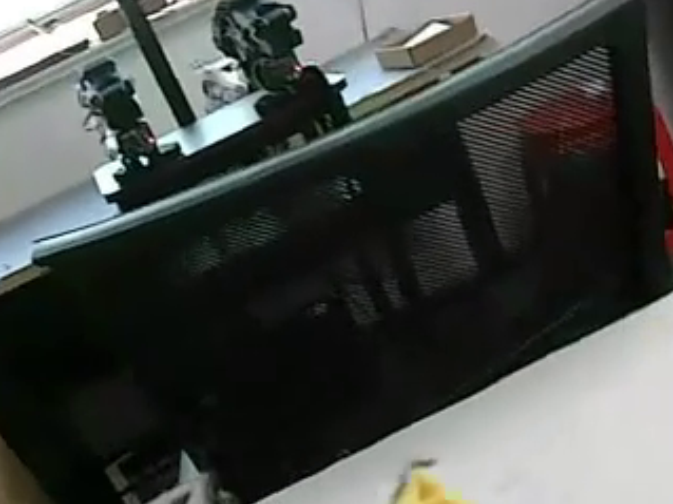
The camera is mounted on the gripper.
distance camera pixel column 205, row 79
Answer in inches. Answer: 71.3 in.
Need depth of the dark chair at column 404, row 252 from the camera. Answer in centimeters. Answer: 70.3 cm.
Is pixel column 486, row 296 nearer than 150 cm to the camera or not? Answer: Yes.
